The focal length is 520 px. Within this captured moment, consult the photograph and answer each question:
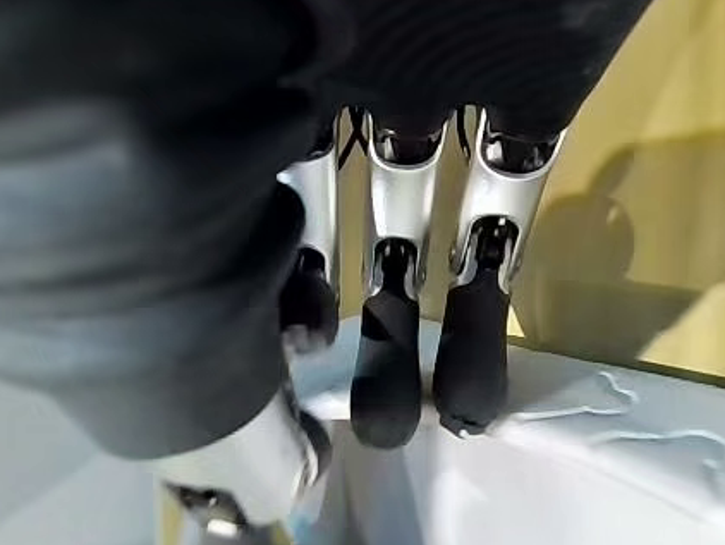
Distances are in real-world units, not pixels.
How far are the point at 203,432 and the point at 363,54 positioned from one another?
5.3cm

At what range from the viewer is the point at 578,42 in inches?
2.60

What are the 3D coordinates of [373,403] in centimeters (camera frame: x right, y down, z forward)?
(0.2, 3.0, 11.4)

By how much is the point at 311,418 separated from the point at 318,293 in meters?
0.027

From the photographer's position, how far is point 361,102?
77mm

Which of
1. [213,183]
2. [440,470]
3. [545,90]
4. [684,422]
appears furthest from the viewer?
[440,470]

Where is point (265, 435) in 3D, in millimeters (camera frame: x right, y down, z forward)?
(-16, 27, 82)

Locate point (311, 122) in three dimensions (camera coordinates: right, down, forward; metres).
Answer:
(-0.006, -0.017, 0.062)

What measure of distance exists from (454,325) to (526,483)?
4.9 cm

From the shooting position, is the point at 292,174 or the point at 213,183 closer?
the point at 213,183

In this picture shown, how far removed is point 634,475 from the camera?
0.099m

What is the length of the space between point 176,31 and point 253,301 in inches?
1.16

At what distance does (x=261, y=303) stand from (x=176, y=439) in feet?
0.077

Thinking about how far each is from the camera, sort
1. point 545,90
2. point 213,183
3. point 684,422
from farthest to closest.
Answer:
point 684,422
point 545,90
point 213,183

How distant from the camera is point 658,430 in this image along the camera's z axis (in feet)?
0.337

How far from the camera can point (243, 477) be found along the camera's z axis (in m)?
0.084

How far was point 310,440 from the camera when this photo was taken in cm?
10.3

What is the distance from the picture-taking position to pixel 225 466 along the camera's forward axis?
0.079m

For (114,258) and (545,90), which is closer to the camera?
(114,258)

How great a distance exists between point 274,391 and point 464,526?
0.091m

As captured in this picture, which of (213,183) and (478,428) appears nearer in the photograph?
(213,183)

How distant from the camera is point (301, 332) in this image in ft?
0.364

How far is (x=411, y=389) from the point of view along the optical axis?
118 mm
